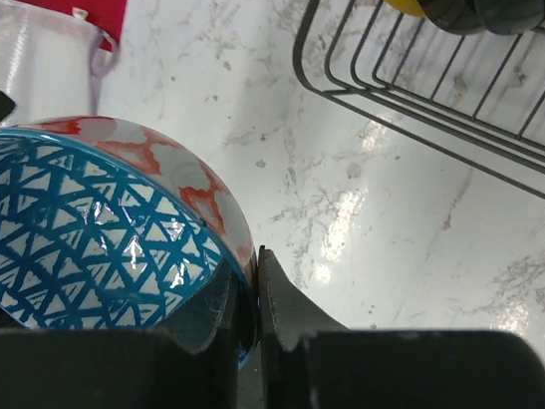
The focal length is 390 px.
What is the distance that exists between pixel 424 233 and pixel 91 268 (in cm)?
24.4

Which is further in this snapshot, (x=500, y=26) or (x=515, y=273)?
(x=515, y=273)

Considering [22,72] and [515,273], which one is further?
[22,72]

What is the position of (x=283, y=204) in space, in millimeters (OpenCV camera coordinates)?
(10, -1, 372)

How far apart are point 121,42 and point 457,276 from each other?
0.44 metres

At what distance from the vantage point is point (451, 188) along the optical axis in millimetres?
297

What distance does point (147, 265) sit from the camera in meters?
0.18

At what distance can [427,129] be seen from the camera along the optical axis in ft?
0.98

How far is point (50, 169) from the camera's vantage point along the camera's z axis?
0.483 ft

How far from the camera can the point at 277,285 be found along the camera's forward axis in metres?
0.10

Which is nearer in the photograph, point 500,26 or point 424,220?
point 500,26

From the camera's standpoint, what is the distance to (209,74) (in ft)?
1.30

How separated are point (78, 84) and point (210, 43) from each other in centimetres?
22.8

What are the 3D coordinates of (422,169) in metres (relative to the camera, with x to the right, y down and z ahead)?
(0.116, -0.027, 0.306)

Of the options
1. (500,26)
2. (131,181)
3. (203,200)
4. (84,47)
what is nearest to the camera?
(203,200)

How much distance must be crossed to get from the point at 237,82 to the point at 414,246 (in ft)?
0.73

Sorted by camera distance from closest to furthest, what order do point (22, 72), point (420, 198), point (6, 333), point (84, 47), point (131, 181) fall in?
point (6, 333) < point (131, 181) < point (420, 198) < point (84, 47) < point (22, 72)

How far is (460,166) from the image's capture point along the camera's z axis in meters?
0.29

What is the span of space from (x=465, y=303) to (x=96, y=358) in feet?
1.05

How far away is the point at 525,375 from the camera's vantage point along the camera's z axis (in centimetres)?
3.3

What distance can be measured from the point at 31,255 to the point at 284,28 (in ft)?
0.93

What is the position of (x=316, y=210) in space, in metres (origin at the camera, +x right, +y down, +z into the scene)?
(0.039, 0.006, 0.356)

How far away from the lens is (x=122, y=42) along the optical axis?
0.46 meters
